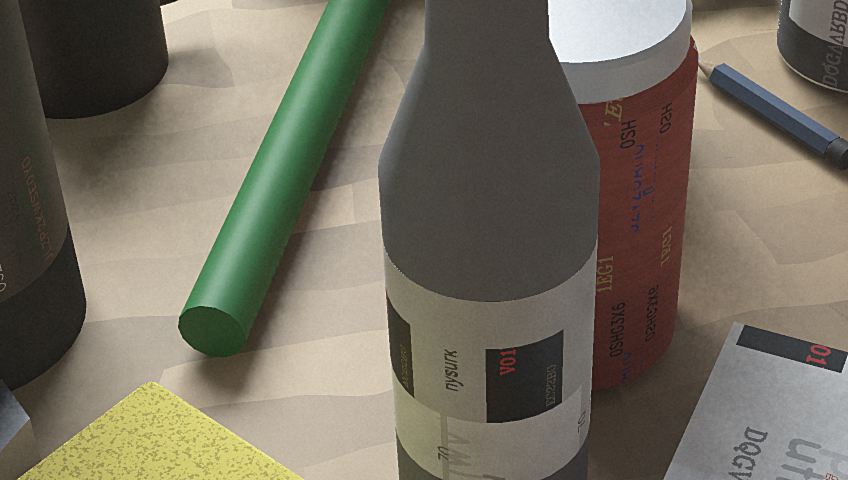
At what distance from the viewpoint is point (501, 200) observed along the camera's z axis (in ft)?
1.371

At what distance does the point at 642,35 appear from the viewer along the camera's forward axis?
489 millimetres

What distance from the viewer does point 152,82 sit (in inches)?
28.16

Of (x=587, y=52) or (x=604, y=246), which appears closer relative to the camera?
(x=587, y=52)

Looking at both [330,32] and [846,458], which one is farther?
[330,32]

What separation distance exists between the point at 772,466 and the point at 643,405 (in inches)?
2.83

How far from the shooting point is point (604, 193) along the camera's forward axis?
0.505 m

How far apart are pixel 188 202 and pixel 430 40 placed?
26.6cm

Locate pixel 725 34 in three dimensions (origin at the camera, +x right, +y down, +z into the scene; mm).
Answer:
(135, -92, 734)

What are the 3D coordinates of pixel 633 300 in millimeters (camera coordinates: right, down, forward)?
(69, 20, 540)

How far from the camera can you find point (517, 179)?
1.367 ft

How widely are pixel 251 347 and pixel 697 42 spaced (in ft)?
0.860

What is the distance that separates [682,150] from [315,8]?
289mm

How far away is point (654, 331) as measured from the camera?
0.558 m

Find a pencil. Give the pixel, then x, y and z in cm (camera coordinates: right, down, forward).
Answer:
(777, 112), at (14.5, -5.2, 67.3)

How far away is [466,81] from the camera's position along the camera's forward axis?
0.408m

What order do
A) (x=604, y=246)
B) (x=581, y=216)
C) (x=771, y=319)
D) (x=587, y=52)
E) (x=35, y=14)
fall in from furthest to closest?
1. (x=35, y=14)
2. (x=771, y=319)
3. (x=604, y=246)
4. (x=587, y=52)
5. (x=581, y=216)

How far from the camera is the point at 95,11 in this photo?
26.53 inches
